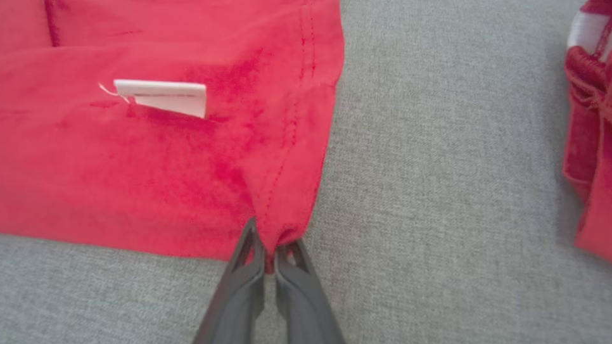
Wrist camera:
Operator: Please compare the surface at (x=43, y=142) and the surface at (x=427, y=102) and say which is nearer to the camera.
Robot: the surface at (x=43, y=142)
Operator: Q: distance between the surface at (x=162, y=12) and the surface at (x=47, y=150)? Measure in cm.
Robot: 10 centimeters
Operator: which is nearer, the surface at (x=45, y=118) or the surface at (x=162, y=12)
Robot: the surface at (x=45, y=118)
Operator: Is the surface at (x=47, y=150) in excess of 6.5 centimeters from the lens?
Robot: yes
